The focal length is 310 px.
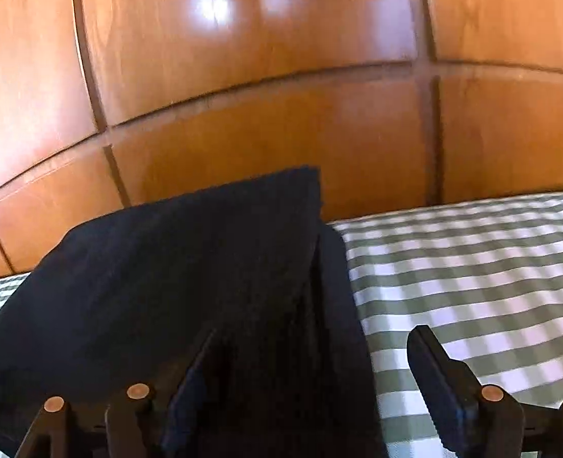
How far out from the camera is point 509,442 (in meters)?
0.04

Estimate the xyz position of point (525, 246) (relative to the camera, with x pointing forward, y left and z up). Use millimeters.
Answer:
(213, -212, -13)

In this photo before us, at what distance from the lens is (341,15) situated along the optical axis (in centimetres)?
26.2

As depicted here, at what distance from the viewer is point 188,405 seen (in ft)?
0.27

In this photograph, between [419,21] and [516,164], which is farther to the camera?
[516,164]

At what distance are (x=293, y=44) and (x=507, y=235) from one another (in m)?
0.28

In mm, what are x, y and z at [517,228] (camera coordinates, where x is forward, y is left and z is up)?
(237, -224, 3)

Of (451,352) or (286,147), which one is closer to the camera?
(451,352)

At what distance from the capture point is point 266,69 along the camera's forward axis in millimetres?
296

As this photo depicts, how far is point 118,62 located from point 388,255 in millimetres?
357

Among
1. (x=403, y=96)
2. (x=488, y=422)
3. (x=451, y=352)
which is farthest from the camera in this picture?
(x=403, y=96)

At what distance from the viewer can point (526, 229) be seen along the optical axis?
9.19 inches

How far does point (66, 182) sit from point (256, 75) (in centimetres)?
29.9

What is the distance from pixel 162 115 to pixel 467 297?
34.7 centimetres

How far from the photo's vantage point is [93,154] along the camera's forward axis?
0.34 meters

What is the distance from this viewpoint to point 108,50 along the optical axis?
283 mm

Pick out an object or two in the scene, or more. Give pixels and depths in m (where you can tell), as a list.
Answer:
- pants (195, 275)
- checked bedspread (546, 286): 0.168 m

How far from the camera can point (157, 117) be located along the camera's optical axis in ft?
1.06
